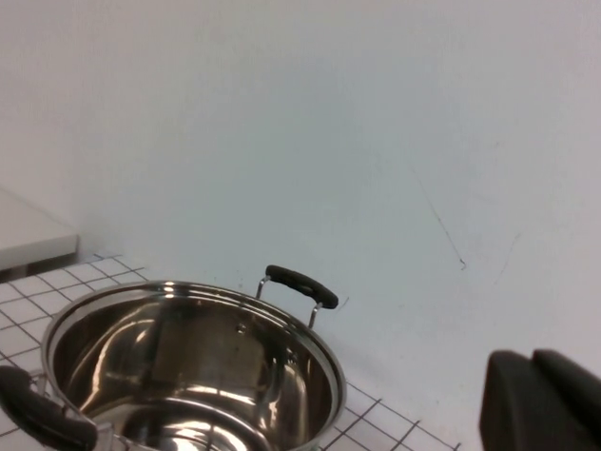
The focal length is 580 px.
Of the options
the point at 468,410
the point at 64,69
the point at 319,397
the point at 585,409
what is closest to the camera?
the point at 585,409

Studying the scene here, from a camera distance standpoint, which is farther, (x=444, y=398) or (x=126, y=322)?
(x=444, y=398)

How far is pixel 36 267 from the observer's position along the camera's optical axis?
33.29 inches

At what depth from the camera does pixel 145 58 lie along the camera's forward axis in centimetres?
73.2

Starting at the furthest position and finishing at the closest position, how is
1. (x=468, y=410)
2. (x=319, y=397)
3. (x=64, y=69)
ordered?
(x=64, y=69) → (x=468, y=410) → (x=319, y=397)

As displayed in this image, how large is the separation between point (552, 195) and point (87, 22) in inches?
24.24

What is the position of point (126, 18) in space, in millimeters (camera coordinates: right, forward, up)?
(-219, 736, 260)

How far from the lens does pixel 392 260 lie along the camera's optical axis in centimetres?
60.1

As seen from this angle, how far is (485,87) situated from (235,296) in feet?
0.958

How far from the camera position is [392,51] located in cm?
56.4

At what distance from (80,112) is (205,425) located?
0.504m

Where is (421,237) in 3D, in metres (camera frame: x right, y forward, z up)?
(0.122, 0.579, -0.012)

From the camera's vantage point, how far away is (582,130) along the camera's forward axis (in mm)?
488

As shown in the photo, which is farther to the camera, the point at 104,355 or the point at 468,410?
the point at 468,410

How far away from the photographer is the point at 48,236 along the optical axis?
836 millimetres

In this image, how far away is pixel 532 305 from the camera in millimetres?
532

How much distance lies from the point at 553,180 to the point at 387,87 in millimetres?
178

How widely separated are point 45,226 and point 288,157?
430mm

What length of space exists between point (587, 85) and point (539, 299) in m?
0.189

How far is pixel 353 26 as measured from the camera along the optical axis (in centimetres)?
58.0

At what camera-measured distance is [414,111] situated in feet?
1.844

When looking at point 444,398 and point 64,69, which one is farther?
point 64,69

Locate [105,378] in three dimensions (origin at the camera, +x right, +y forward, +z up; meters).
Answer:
(-0.157, 0.465, -0.123)
